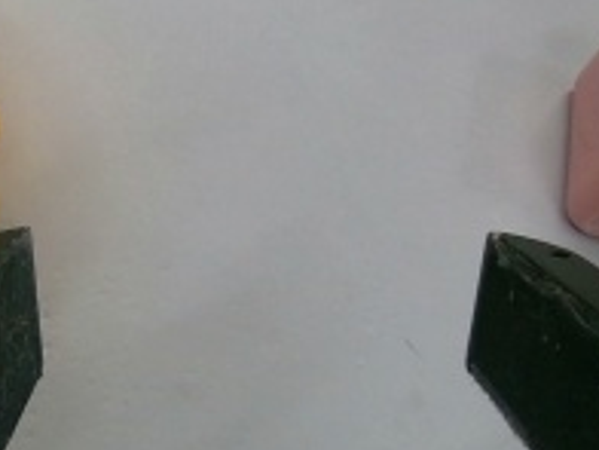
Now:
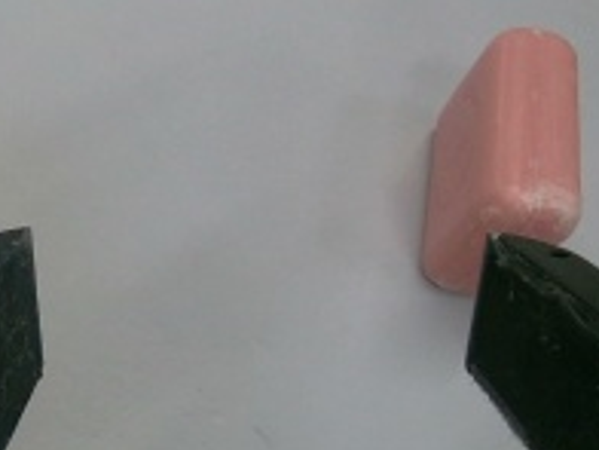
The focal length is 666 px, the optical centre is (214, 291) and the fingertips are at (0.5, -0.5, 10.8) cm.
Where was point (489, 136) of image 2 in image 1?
out of view
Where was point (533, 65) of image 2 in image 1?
out of view
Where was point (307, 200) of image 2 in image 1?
[448, 140]
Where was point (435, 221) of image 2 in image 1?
[582, 166]
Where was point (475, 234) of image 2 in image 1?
out of view
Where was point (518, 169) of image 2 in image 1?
out of view
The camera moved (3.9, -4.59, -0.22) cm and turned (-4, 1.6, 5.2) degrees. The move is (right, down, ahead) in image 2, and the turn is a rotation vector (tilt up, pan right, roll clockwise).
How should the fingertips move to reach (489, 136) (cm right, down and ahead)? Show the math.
In image 1: out of view, so can't triangulate
Depth ≈ 20.1 cm
Right of the camera = (x − centre x) × depth ÷ focal length = (489 − 214) × 20.1 ÷ 666 = 8.3 cm
Down from the camera = (y − centre y) × depth ÷ focal length = (136 − 291) × 20.1 ÷ 666 = -4.7 cm
Offset = (right, down, depth) − fingertips = (8.3, -4.7, 20.1) − (0.5, -0.5, 10.8) = (7.8, -4.2, 9.3) cm
Is that point where the fingertips would close? no
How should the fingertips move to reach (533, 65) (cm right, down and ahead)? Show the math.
In image 1: out of view, so can't triangulate
Depth ≈ 20.9 cm
Right of the camera = (x − centre x) × depth ÷ focal length = (533 − 214) × 20.9 ÷ 666 = 10.0 cm
Down from the camera = (y − centre y) × depth ÷ focal length = (65 − 291) × 20.9 ÷ 666 = -7.1 cm
Offset = (right, down, depth) − fingertips = (10.0, -7.1, 20.9) − (0.5, -0.5, 10.8) = (9.5, -6.6, 10.1) cm
Is that point where the fingertips would close? no
